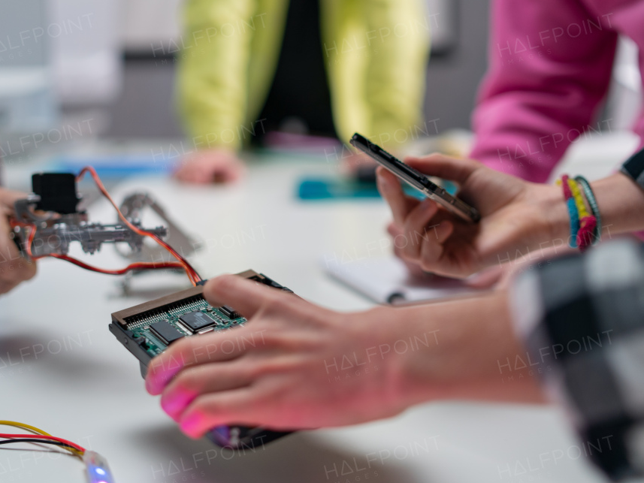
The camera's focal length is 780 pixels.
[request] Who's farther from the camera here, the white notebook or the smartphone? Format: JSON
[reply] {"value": "white notebook"}
